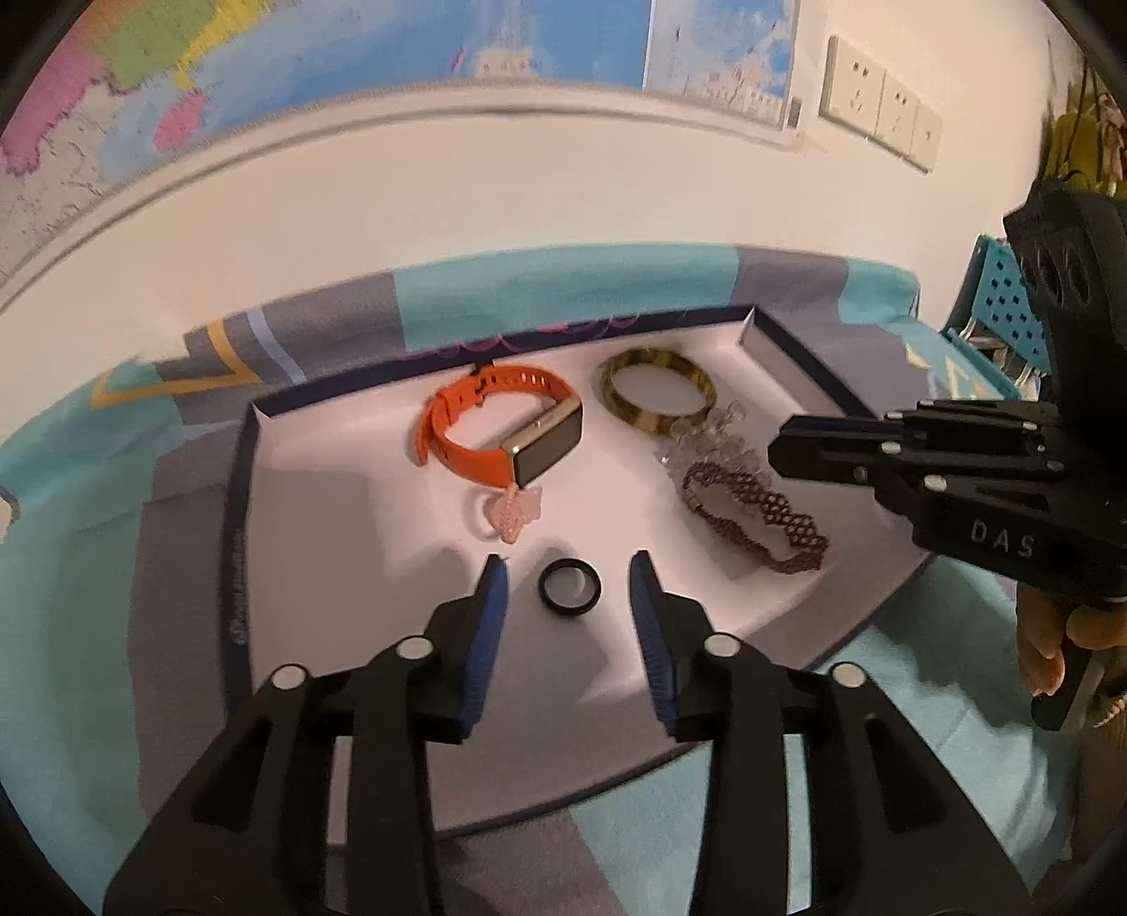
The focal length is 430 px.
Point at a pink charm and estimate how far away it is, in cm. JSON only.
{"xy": [513, 514], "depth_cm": 16.3}
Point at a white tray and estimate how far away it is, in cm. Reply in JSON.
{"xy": [338, 508], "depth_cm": 16.4}
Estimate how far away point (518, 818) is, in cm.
7.7
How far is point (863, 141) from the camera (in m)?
0.261
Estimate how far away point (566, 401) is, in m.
0.181
